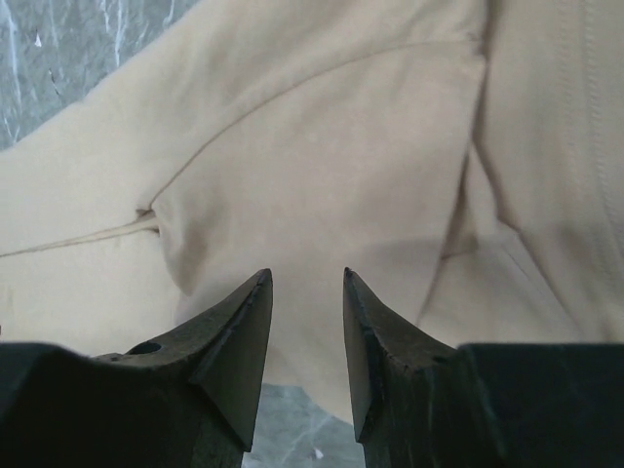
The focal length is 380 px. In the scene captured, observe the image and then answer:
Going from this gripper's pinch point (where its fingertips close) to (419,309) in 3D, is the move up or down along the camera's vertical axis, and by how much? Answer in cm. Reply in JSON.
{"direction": "down", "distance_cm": 2.0}

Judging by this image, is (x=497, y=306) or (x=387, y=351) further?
(x=497, y=306)

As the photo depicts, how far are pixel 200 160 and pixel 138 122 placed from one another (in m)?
0.06

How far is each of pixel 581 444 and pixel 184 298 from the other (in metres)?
0.29

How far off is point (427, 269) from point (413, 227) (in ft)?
0.07

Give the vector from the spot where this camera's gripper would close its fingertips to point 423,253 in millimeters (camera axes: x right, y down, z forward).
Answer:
(55, -8, 34)

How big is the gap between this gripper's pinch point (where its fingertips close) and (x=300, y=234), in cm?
7.2

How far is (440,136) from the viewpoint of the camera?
0.542ft

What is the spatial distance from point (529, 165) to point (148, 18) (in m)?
0.23

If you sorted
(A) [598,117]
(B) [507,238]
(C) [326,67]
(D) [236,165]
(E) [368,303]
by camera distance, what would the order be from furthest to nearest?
(D) [236,165] → (C) [326,67] → (B) [507,238] → (A) [598,117] → (E) [368,303]

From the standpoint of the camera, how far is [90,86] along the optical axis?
0.941 feet

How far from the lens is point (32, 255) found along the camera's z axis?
16.50 inches

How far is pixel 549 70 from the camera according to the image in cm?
14.0

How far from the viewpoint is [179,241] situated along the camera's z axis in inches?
10.17

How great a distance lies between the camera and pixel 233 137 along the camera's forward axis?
0.730 feet

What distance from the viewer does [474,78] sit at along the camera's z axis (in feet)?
0.50

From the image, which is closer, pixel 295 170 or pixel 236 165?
pixel 295 170

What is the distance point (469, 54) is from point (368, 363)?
13.4cm

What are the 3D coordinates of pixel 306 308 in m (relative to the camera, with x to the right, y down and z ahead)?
(-0.008, 0.046, 0.231)

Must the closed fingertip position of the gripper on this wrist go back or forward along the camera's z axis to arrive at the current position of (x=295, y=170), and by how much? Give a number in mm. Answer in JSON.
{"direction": "forward", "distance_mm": 60}

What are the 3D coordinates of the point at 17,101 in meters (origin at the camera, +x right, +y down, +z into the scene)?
(-0.279, -0.120, 0.349)

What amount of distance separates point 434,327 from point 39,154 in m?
0.37

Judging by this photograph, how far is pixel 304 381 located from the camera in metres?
0.25

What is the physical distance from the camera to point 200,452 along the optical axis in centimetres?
7.2

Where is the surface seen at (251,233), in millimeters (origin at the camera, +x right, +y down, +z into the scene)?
(-43, 1, 239)

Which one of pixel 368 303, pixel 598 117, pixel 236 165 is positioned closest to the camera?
pixel 368 303
